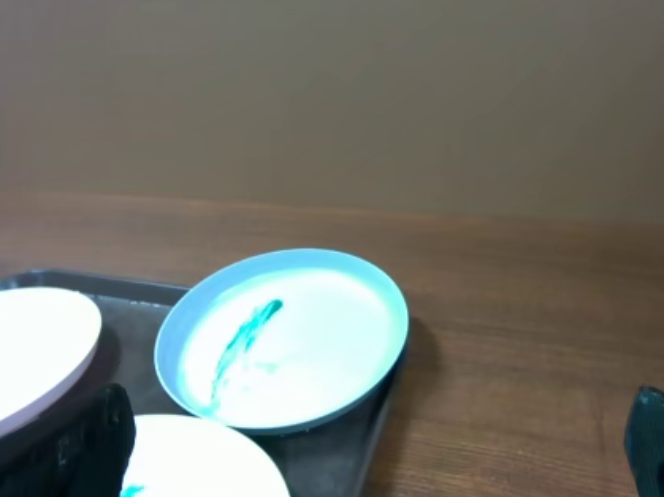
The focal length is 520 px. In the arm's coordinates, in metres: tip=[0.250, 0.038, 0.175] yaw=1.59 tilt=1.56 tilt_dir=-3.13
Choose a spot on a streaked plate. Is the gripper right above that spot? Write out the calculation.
Streaked plate: at (200, 467)
Spot straight below the gripper: below the image
Gap right in the image ≈ -0.106 m
Gap up in the image ≈ 0.132 m
Image right, in the arm's axes = (cos(yaw), sin(yaw)) = (cos(1.59), sin(1.59)) = (-0.019, 1.000)
Image up, in the arm's axes = (-sin(yaw), cos(yaw)) = (-1.000, -0.019)
Move = gap right * image right + gap up * image up = -0.106 * (-0.019, 1.000) + 0.132 * (-1.000, -0.019) = (-0.130, -0.109) m
Target = tip + move = (0.250, 0.038) + (-0.130, -0.109) = (0.120, -0.071) m
Length of the move = sqrt((-0.130)^2 + (-0.109)^2) = 0.170 m
Lined up (within 0.02 m)? 0.170 >= 0.02, so no
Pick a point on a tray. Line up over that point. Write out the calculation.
Tray: at (319, 455)
Spot straight below the gripper: below the image
Gap right in the image ≈ -0.041 m
Gap up in the image ≈ 0.149 m
Image right, in the arm's axes = (cos(yaw), sin(yaw)) = (cos(1.59), sin(1.59)) = (-0.019, 1.000)
Image up, in the arm's axes = (-sin(yaw), cos(yaw)) = (-1.000, -0.019)
Move = gap right * image right + gap up * image up = -0.041 * (-0.019, 1.000) + 0.149 * (-1.000, -0.019) = (-0.148, -0.044) m
Target = tip + move = (0.250, 0.038) + (-0.148, -0.044) = (0.102, -0.006) m
Length of the move = sqrt((-0.148)^2 + (-0.044)^2) = 0.154 m
Lined up before the move (within 0.02 m)? 0.154 >= 0.02, so no
